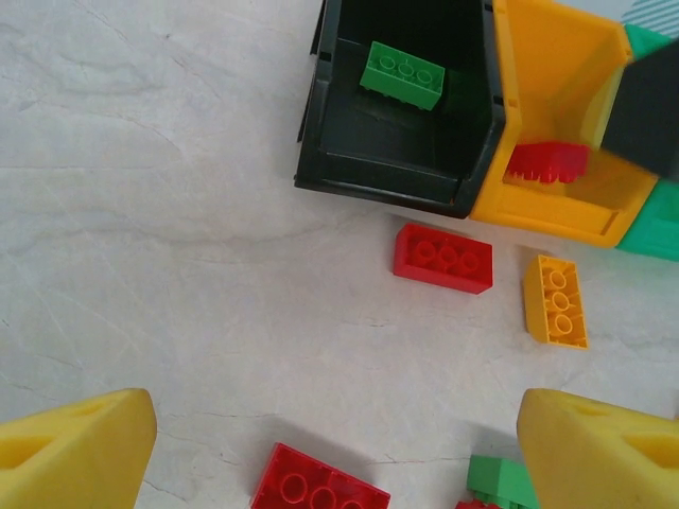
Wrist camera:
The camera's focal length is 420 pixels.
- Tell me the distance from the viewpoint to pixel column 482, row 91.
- 27.2 cm.
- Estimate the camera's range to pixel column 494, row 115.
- 25.5 cm.
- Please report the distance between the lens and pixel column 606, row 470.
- 6.5 cm.
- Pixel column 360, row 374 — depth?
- 25.5 cm.
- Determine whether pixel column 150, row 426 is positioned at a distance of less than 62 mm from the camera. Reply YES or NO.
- NO.
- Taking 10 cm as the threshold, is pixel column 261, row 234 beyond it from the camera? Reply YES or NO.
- YES.
